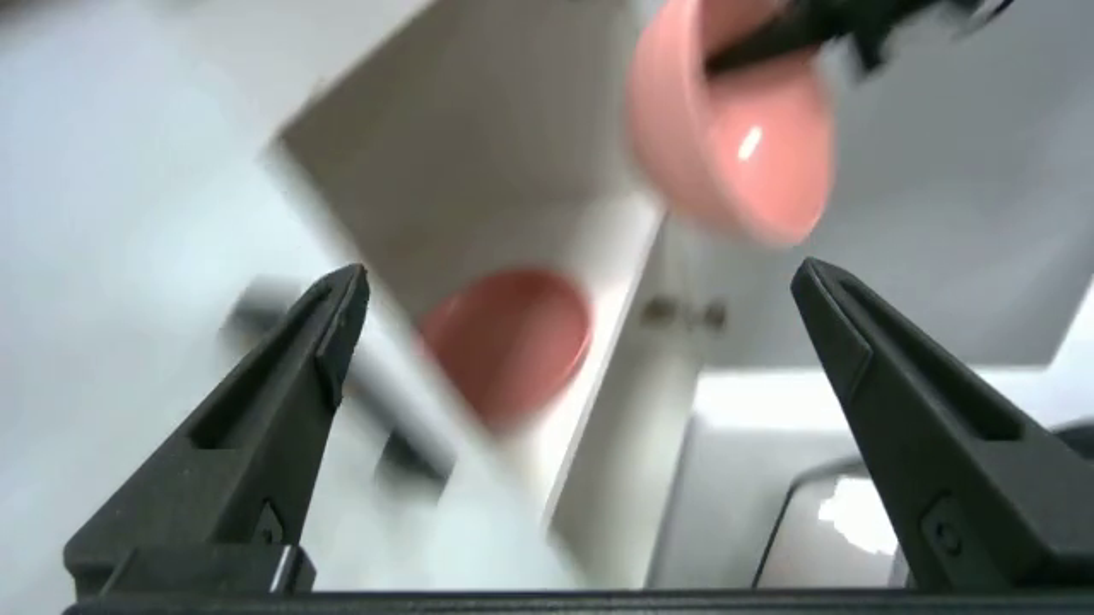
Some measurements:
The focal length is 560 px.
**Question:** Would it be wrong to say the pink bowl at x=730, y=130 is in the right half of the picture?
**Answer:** no

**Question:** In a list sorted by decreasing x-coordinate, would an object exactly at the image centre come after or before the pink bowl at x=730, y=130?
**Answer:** after

